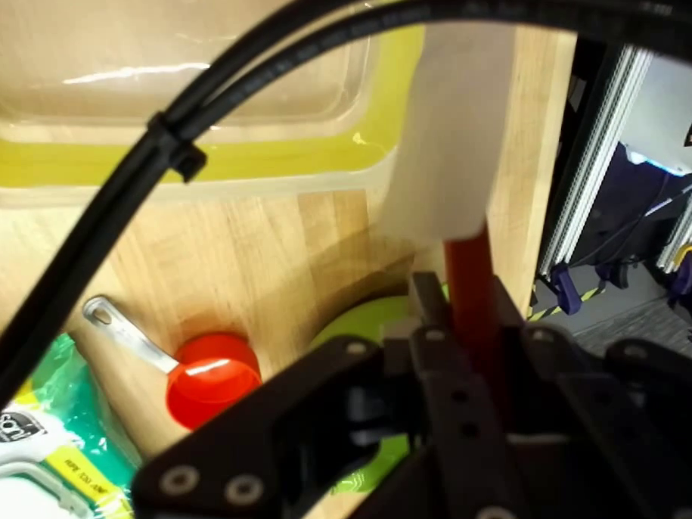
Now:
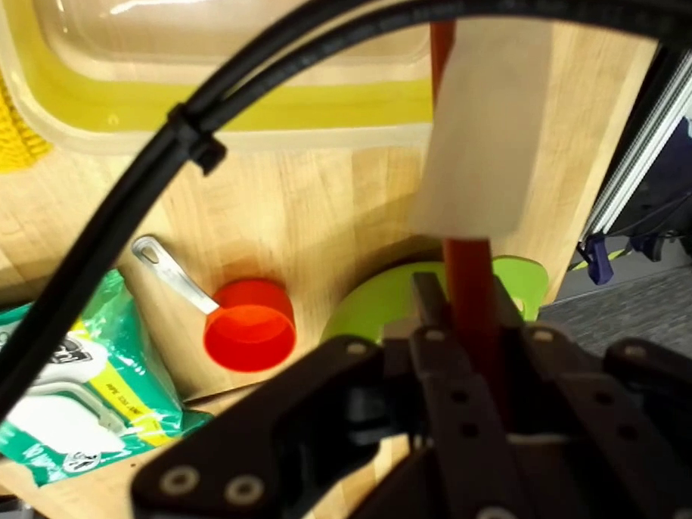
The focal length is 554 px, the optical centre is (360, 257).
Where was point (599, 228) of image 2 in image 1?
[560, 258]
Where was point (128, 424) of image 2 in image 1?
[94, 505]
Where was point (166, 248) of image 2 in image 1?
[119, 308]
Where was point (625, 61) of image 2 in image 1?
[545, 82]
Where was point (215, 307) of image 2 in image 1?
[175, 365]
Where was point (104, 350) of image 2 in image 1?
[59, 422]
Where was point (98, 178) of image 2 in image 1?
[40, 239]
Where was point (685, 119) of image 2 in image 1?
[621, 145]
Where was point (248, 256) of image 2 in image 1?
[205, 310]
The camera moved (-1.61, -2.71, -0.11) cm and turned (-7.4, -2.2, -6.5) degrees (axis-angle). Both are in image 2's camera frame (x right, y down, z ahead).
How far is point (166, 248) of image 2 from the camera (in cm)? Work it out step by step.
In image 1: (119, 308)
Lens distortion: small
Corrected for the turn = (119, 308) rotated by (7.4, 2.2, 6.5) degrees = (144, 210)
Parallax in y = 210 − 248 = -38 px
Pixels from centre = 210 − 257 = -47 px
Depth = (focal length × move down − pixels from centre × move ahead) ÷ parallax = (554 × (-2.71) − (-47) × (-0.11)) ÷ (-38) = (-1501.34 − 5.17) ÷ (-38) = -1506.51 ÷ (-38) = 39.6 cm
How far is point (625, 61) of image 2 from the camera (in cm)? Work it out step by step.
In image 1: (545, 82)
Lens distortion: small
Corrected for the turn = (545, 82) rotated by (7.4, 2.2, 6.5) degrees = (603, 22)
Parallax in y = 22 − 61 = -39 px
Pixels from centre = 22 − 257 = -235 px
Depth = (focal length × move down − pixels from centre × move ahead) ÷ parallax = (554 × (-2.71) − (-235) × (-0.11)) ÷ (-39) = (-1501.34 − 25.85) ÷ (-39) = -1527.19 ÷ (-39) = 39.2 cm
